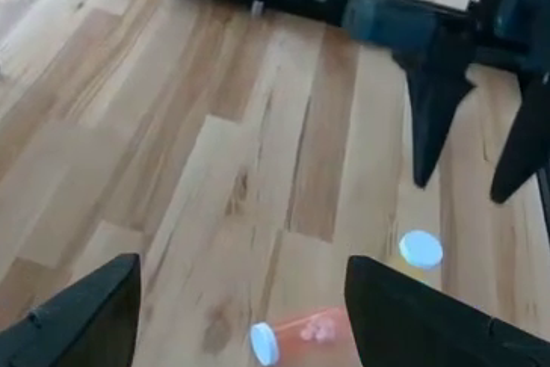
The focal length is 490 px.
- the pink bottle at [287, 340] ahead of fingertips along the approach axis: 18.4 cm
- the white cap at [422, 251] separation from fingertips: 24.6 cm
- the pink bottle at [287, 340] horizontal side vs hand: Right
